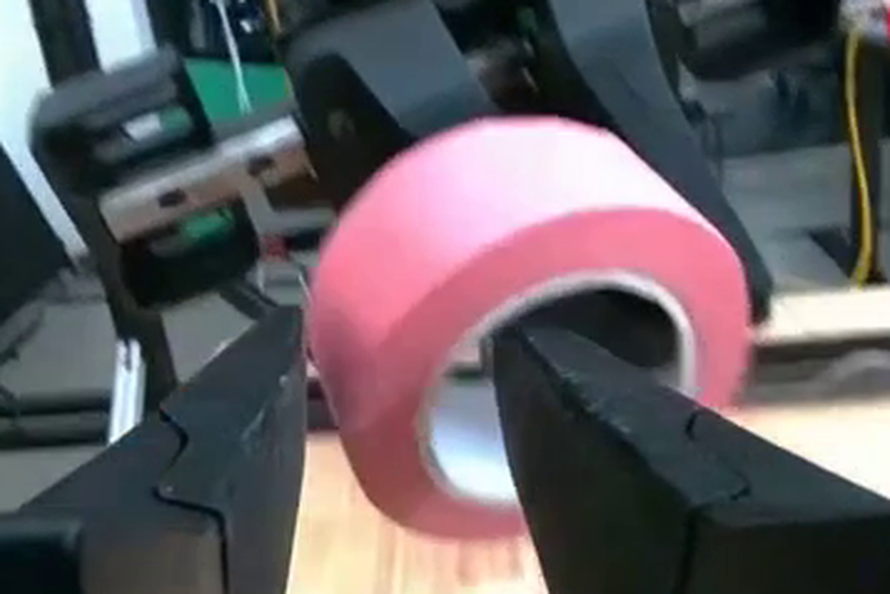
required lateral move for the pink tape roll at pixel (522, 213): right
